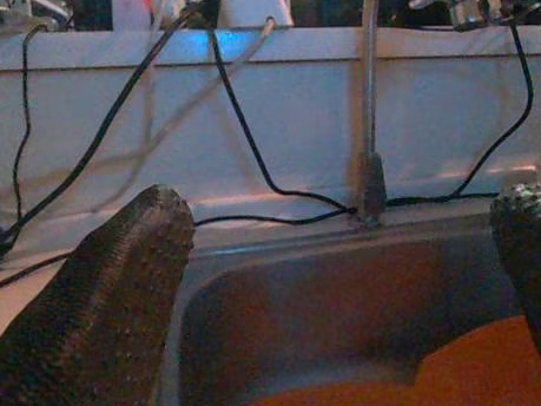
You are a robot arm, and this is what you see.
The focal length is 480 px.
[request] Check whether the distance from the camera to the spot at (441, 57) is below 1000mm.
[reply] yes
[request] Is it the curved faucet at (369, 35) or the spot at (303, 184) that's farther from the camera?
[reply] the spot at (303, 184)
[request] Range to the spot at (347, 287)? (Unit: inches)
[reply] 21in
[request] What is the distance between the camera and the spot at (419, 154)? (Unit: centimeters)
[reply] 60cm
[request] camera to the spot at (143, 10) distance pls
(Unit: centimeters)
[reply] 54cm
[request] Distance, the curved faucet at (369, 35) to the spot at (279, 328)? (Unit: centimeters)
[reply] 33cm
